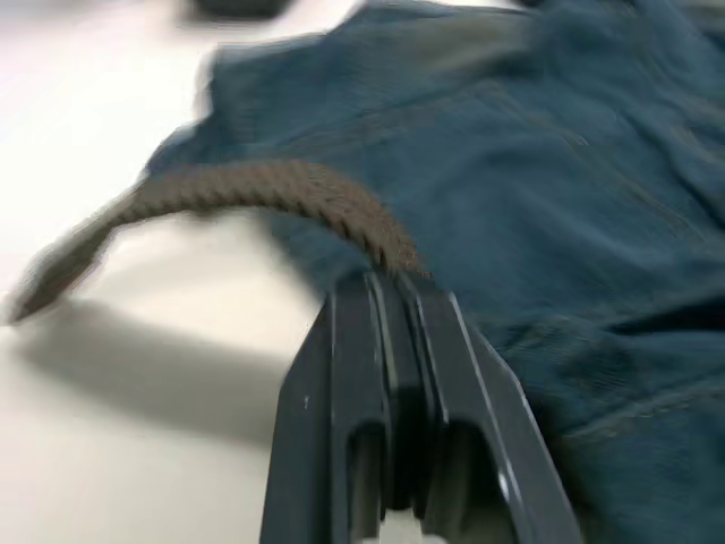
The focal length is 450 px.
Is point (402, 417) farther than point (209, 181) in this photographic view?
No

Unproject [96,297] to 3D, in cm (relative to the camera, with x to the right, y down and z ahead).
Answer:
(-9.9, 1.0, 16.6)

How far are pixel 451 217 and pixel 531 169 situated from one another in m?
0.046

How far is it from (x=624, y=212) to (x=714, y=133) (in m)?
0.070

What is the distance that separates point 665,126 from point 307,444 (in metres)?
0.219

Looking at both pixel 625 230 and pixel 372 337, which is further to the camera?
pixel 625 230

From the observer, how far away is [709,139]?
0.615 feet

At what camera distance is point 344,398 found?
0.191ft

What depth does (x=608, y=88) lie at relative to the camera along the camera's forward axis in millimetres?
221

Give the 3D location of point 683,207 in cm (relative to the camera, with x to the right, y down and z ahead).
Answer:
(12.1, -2.3, 16.4)

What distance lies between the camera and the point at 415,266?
97mm

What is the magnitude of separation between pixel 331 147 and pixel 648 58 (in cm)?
17.8

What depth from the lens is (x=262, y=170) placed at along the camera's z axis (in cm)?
10.2

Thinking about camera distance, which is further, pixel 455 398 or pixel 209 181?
pixel 209 181

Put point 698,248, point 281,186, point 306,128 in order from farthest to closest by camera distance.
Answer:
1. point 306,128
2. point 698,248
3. point 281,186

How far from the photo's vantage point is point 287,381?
6.3 centimetres

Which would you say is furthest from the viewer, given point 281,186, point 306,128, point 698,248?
point 306,128

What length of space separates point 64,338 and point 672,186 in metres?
0.235

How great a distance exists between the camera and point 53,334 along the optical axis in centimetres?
15.7

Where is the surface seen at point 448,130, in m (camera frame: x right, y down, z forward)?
(0.041, -0.065, 0.208)

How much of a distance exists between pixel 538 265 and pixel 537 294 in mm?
13

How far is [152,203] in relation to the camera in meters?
0.109

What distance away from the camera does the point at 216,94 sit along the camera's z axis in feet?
0.697
